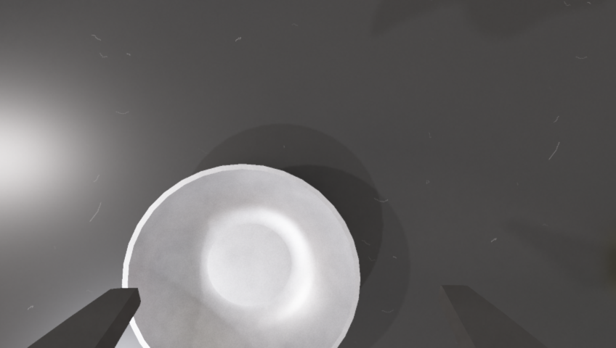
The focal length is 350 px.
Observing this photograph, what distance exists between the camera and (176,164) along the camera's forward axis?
0.248m

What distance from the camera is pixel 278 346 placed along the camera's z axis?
0.782 ft

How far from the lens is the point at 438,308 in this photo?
0.263 m

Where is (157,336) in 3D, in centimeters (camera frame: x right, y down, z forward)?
(-9.4, 10.1, 22.0)

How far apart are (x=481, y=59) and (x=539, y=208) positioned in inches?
4.69

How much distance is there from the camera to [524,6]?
10.19 inches

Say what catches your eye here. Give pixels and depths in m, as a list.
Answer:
- bowl (242,264): 0.249 m

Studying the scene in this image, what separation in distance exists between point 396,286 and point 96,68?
0.861ft

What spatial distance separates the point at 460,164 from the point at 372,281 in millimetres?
108

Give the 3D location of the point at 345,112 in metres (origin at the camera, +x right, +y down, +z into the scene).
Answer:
(0.027, -0.045, 0.254)

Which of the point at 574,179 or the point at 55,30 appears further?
the point at 574,179

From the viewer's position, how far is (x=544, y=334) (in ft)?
0.880

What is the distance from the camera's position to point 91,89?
24.3cm

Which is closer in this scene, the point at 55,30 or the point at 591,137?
the point at 55,30

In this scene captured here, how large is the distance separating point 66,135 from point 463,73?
0.283 metres

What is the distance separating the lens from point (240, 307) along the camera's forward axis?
0.250m

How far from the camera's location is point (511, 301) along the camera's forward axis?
0.872ft
